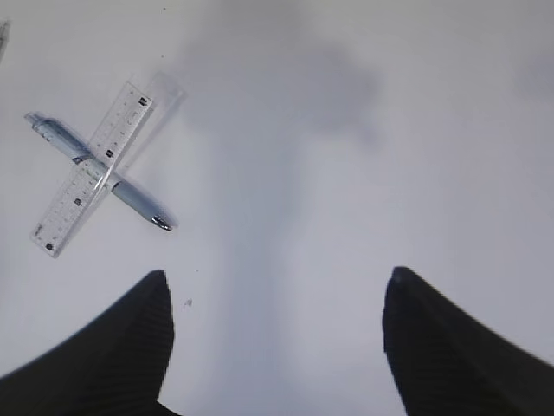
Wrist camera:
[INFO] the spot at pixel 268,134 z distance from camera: 33 centimeters
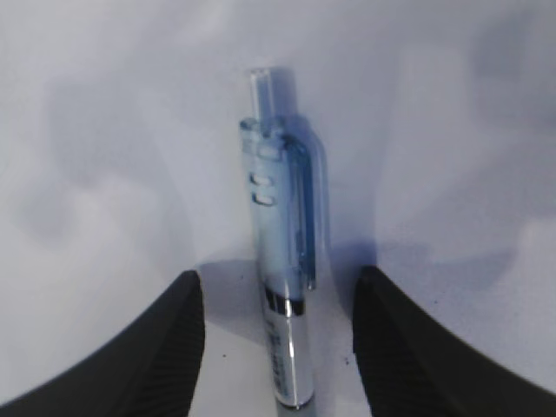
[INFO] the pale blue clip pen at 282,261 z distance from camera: 11 centimeters
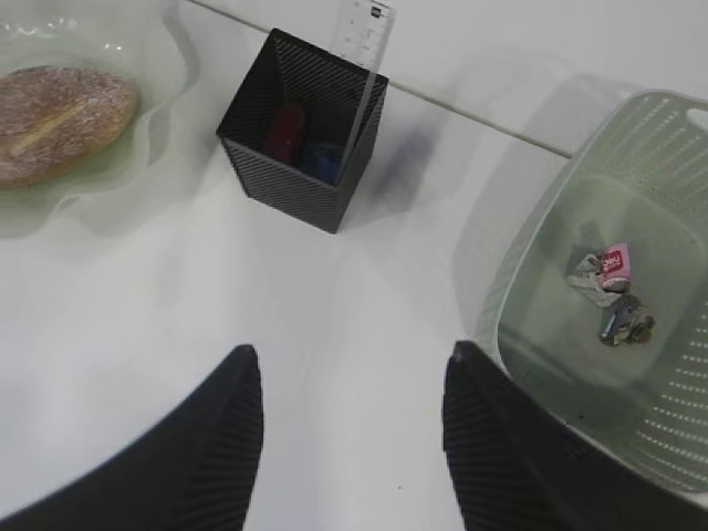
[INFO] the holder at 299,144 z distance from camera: 36 centimeters
